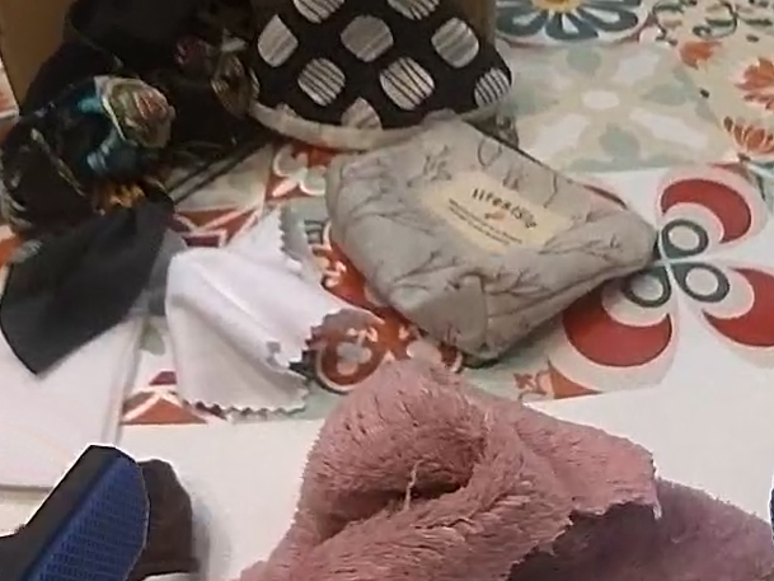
To keep the grey pouch in view, which half of the photo should you cover, the left or right? Format: JSON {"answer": "left"}
If a printed copy of the photo were rotated by 180 degrees twice, where would the grey pouch be, right or left? Format: JSON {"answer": "right"}
